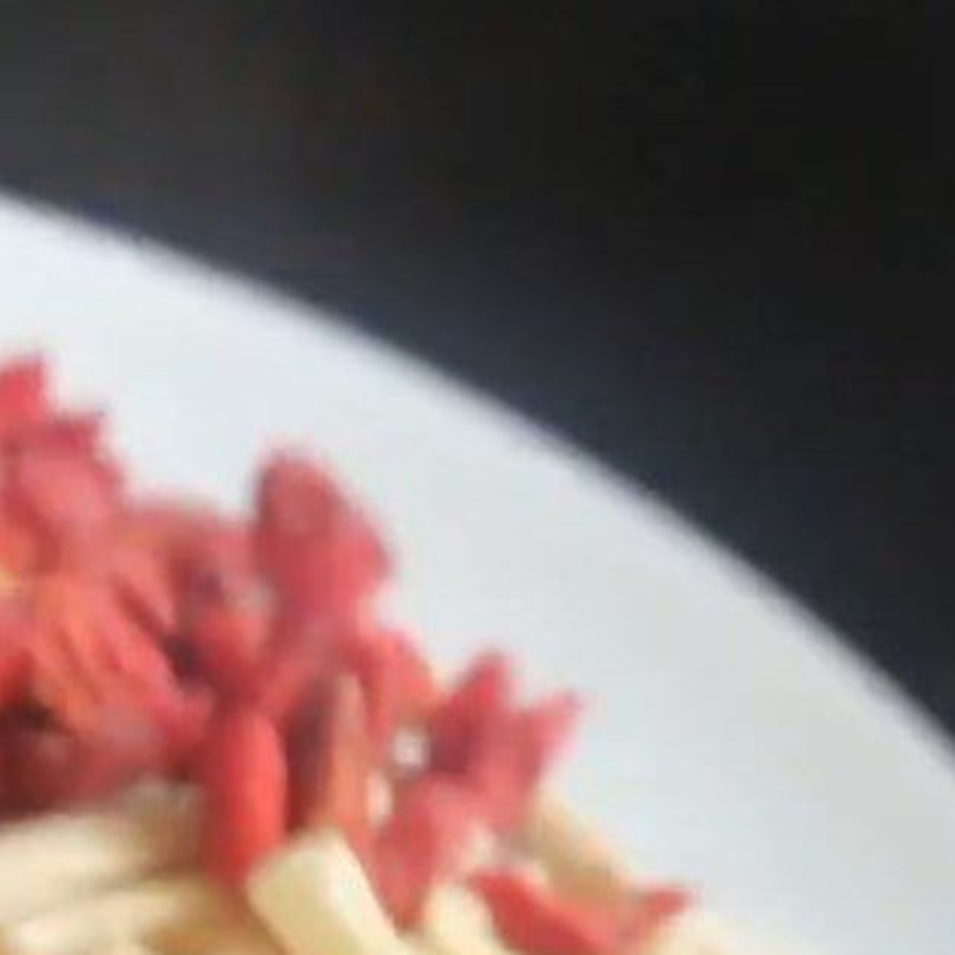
1. Quick one: depth of the dried goji berry seen at (x=572, y=919) in cm?
It's about 47.4 centimeters away.
